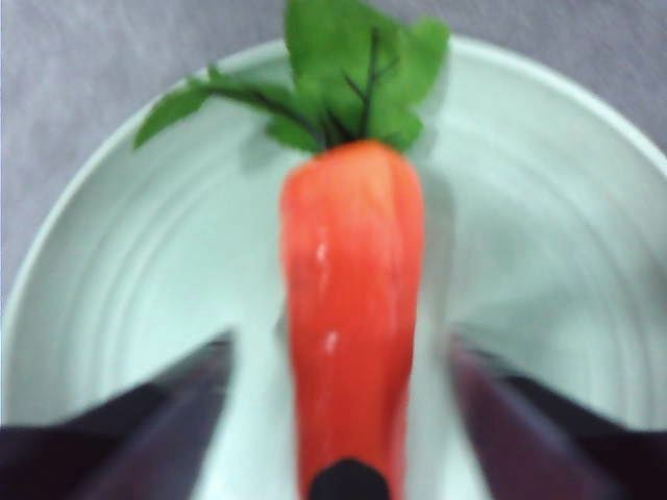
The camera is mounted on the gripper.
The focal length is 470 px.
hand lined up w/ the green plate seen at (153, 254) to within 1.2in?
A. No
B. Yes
A
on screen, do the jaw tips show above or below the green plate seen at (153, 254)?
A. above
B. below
B
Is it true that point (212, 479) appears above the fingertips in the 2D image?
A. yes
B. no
B
